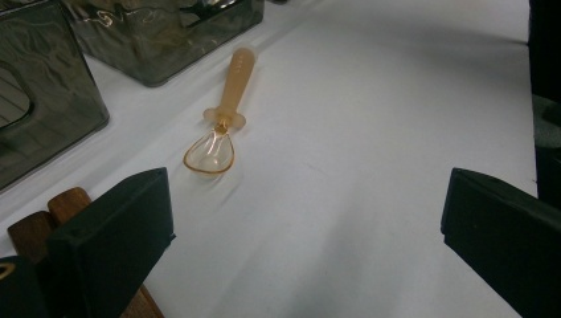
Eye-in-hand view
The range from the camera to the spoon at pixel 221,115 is 19 cm.
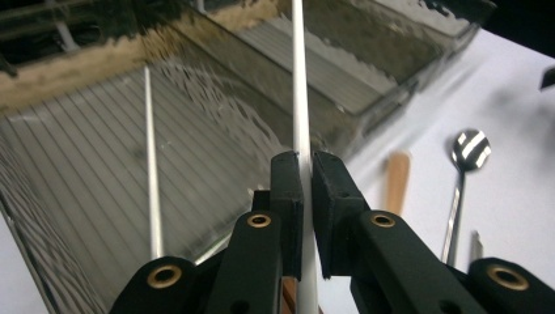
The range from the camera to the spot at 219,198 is 23 cm.
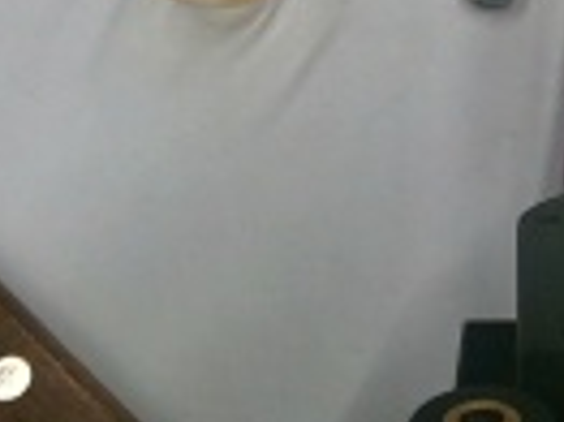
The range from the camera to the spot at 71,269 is 15 cm.
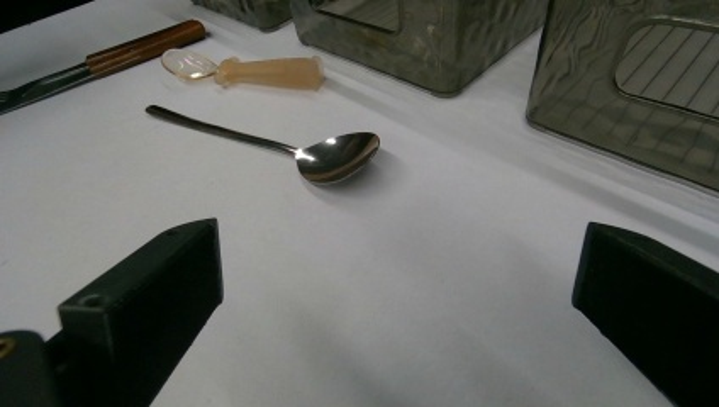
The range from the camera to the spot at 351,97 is 23 cm.
